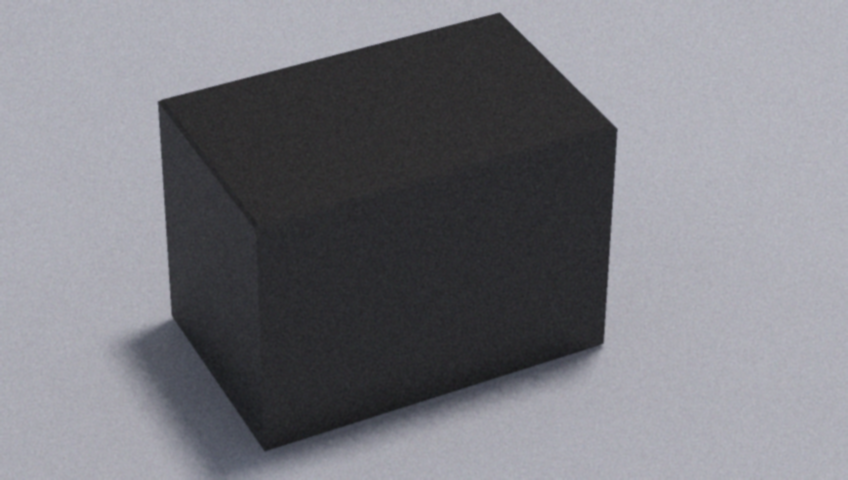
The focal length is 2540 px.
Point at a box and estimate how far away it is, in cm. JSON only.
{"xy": [386, 225], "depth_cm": 48.7}
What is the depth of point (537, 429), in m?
0.512
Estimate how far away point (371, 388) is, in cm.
50.9
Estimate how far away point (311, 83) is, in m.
0.512
